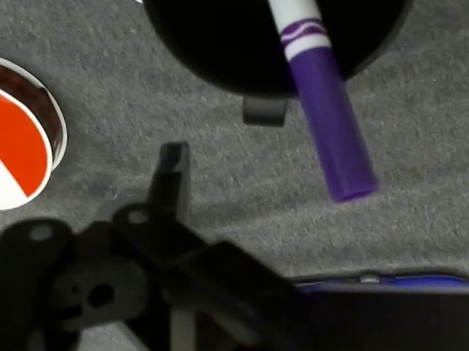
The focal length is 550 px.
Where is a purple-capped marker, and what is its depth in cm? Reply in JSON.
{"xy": [349, 177], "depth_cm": 16.0}
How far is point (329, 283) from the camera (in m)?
0.397
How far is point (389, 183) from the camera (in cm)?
34.9
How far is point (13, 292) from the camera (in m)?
0.091
